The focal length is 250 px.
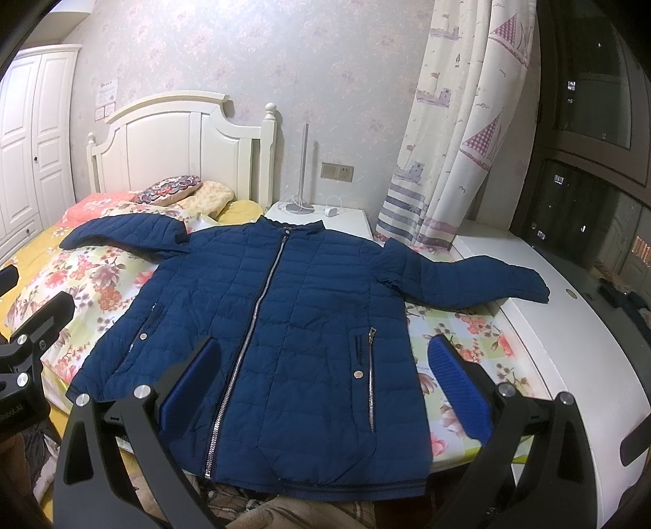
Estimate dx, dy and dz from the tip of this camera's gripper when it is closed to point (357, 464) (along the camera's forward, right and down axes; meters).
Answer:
(0.092, 0.035, 0.188)

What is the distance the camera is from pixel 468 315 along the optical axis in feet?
1.61

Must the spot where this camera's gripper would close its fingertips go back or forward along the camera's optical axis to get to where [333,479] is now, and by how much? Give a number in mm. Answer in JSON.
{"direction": "forward", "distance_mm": 76}

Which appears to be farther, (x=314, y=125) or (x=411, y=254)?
(x=314, y=125)

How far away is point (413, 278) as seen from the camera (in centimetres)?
55.0

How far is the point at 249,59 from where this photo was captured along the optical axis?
97.5 centimetres

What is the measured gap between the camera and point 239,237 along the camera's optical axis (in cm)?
63.5

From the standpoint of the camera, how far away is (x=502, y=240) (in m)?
0.77

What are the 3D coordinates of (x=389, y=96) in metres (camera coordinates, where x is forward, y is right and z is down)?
(1.082, 0.347, -0.919)

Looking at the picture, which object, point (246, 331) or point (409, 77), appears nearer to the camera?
point (246, 331)

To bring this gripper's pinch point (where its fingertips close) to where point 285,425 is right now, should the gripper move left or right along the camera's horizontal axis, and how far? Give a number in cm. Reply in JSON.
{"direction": "left", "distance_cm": 4.8}

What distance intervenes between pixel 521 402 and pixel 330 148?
139.3 cm

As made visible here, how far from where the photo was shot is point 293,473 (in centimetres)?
20.6

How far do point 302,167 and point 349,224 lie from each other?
423mm

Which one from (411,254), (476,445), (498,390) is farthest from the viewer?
(411,254)

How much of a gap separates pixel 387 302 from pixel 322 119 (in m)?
1.12

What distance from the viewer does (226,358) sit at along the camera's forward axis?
325 mm

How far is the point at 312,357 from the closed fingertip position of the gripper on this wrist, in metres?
0.24

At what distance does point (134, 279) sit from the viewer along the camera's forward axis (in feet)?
1.48

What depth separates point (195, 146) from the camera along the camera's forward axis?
3.952ft

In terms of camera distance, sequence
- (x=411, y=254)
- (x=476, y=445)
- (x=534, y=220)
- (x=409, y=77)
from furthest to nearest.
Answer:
(x=409, y=77) > (x=534, y=220) > (x=411, y=254) > (x=476, y=445)

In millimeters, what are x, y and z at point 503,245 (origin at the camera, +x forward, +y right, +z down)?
(733, 639, -82)

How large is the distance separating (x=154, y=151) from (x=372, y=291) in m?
1.58

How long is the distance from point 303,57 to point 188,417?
148.5cm

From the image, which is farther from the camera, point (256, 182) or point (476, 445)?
point (256, 182)

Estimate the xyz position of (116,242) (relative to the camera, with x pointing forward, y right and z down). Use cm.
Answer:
(46.6, -52.4, -6.5)

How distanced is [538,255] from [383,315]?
80.6cm
